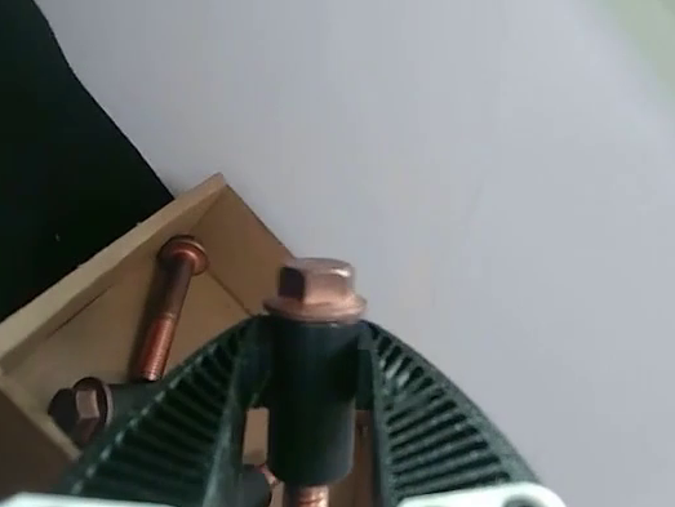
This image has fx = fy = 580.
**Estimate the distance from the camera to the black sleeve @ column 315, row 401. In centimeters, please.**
12.5 cm

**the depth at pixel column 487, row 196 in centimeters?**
26.7 cm

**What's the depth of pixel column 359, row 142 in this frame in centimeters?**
26.9 cm

